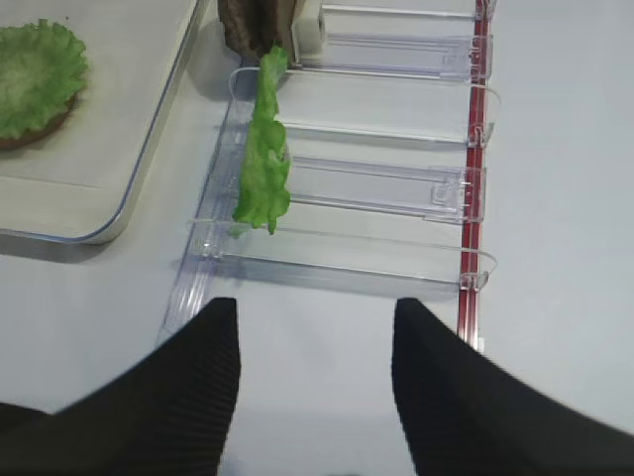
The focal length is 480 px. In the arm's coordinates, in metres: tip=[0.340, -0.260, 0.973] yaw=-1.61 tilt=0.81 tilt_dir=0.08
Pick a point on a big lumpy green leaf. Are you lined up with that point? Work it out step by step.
Big lumpy green leaf: at (43, 55)
Spot straight below the gripper: (350, 388)
Offset right in the image ≈ -0.233 m
Offset up in the image ≈ 0.245 m
Image right, in the arm's axes = (cos(yaw), sin(yaw)) = (cos(-1.61), sin(-1.61)) = (-0.039, -0.999)
Image up, in the arm's axes = (-sin(yaw), cos(yaw)) = (0.999, -0.039)
Move = offset right × image right + offset up × image up = -0.233 × (-0.039, -0.999) + 0.245 × (0.999, -0.039) = (0.254, 0.223) m
New position = tip + move = (0.340, -0.260) + (0.254, 0.223) = (0.594, -0.037) m
Distance to move = √(0.254² + 0.223²) = 0.338 m
Lined up (within 0.02 m)? 0.338 ≥ 0.02, so no
